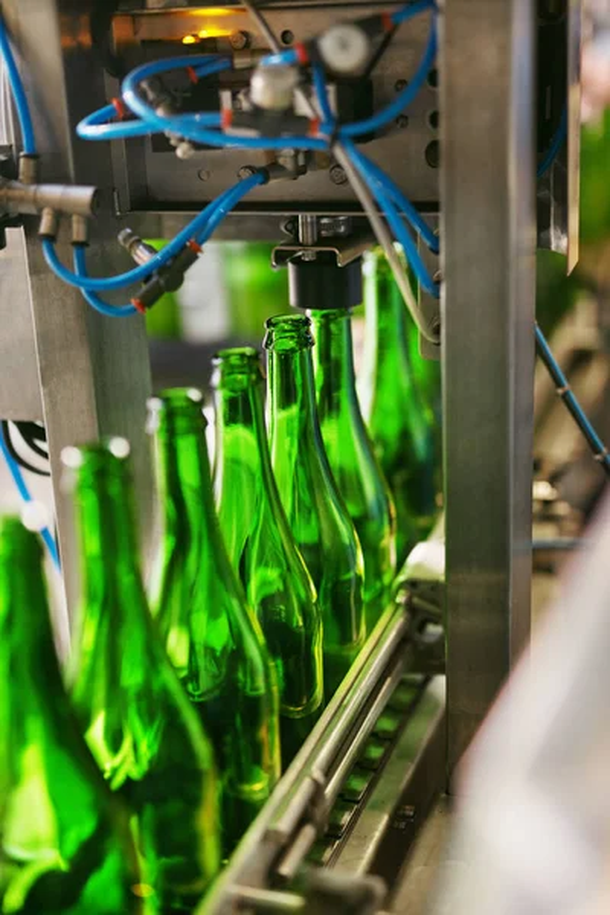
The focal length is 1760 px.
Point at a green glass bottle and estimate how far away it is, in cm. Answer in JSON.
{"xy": [136, 690], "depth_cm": 101.9}
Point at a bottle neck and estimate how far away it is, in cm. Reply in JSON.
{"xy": [185, 485], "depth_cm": 102.0}
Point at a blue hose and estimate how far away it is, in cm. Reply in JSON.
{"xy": [160, 255], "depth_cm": 109.1}
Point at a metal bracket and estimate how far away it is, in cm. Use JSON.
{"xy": [327, 247], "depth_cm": 118.5}
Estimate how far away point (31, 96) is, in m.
1.149
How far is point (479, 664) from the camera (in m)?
1.086
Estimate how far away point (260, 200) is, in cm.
117.5
